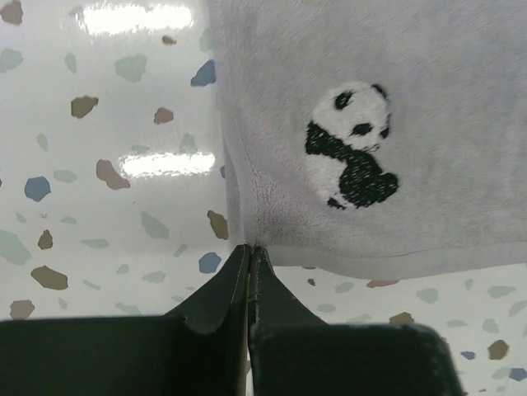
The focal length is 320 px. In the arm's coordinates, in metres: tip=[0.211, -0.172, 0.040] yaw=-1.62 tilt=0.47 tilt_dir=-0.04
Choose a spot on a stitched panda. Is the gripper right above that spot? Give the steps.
Stitched panda: pixel (348, 127)
Going straight down, the gripper lands at: (252, 230)
Error right in the picture ≈ 0.046 m
Error up in the picture ≈ 0.053 m
Picture right, in the arm's axes = (cos(yaw), sin(yaw)) = (cos(-1.62), sin(-1.62)) = (-0.049, -0.999)
Picture up, in the arm's axes = (-sin(yaw), cos(yaw)) = (0.999, -0.049)
Move = error right × picture right + error up × picture up = 0.046 × (-0.049, -0.999) + 0.053 × (0.999, -0.049) = (0.051, -0.049) m
Goal = tip + move = (0.211, -0.172) + (0.051, -0.049) = (0.262, -0.221) m
Length of the move = √(0.051² + (-0.049)²) = 0.071 m
Lined up (within 0.02 m)? 0.071 ≥ 0.02, so no
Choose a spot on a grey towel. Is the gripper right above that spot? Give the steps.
Grey towel: pixel (374, 115)
Going straight down, the gripper lands at: (252, 230)
Error right in the picture ≈ 0.058 m
Error up in the picture ≈ 0.060 m
Picture right, in the arm's axes = (cos(yaw), sin(yaw)) = (cos(-1.62), sin(-1.62)) = (-0.049, -0.999)
Picture up, in the arm's axes = (-sin(yaw), cos(yaw)) = (0.999, -0.049)
Move = error right × picture right + error up × picture up = 0.058 × (-0.049, -0.999) + 0.060 × (0.999, -0.049) = (0.057, -0.061) m
Goal = tip + move = (0.211, -0.172) + (0.057, -0.061) = (0.268, -0.233) m
Length of the move = √(0.057² + (-0.061)²) = 0.083 m
Lined up (within 0.02 m)? 0.083 ≥ 0.02, so no
